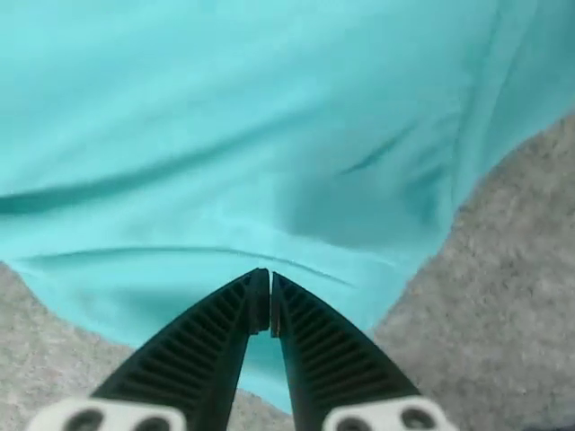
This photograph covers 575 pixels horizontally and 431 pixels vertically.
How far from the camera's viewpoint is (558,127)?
0.460 feet

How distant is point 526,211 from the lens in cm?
15.4

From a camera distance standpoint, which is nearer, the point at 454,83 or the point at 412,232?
the point at 454,83

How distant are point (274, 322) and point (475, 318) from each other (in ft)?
0.330

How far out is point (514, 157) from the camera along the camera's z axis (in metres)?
0.145

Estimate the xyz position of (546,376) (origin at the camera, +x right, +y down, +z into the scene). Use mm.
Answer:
(117, 75, 189)

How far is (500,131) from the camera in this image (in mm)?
141

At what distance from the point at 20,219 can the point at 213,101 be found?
3.62 inches

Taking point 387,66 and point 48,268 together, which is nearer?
point 387,66

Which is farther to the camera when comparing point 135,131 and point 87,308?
point 87,308

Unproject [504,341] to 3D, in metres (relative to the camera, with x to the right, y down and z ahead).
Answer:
(0.093, 0.056, 0.181)

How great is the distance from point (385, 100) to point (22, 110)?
0.416 feet

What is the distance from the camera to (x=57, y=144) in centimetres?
14.7

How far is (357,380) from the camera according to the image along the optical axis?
86 millimetres

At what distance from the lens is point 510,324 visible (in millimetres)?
177

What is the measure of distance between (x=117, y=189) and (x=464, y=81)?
0.130 meters

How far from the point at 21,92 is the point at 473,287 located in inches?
7.32

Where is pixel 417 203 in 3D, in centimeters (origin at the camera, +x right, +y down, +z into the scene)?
(4.6, -0.5, 15.3)

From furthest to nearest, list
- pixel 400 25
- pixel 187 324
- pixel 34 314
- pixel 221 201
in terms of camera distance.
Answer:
pixel 34 314, pixel 221 201, pixel 400 25, pixel 187 324

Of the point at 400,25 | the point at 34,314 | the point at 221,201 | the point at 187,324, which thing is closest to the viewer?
the point at 187,324

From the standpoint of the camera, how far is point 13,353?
0.194 m

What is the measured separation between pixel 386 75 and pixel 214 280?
10.5 cm

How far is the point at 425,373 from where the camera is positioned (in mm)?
191
